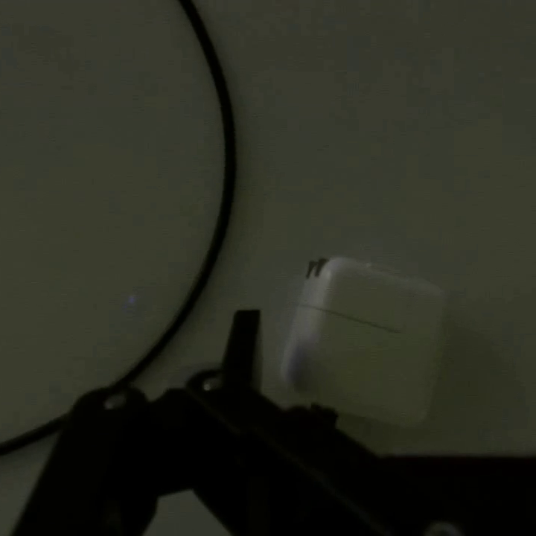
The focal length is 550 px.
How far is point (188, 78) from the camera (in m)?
0.19
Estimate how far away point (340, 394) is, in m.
0.16
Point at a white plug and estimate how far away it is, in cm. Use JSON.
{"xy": [362, 348], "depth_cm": 16.2}
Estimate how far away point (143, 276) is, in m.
0.18
